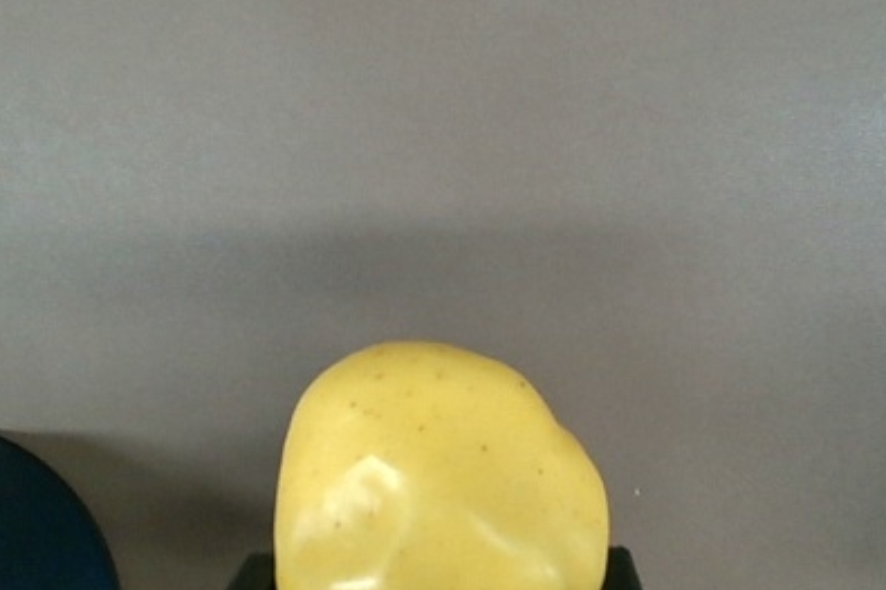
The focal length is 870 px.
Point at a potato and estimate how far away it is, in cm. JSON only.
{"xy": [440, 512], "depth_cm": 12.9}
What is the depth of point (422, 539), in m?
0.129
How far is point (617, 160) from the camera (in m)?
0.309
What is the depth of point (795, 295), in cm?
30.2
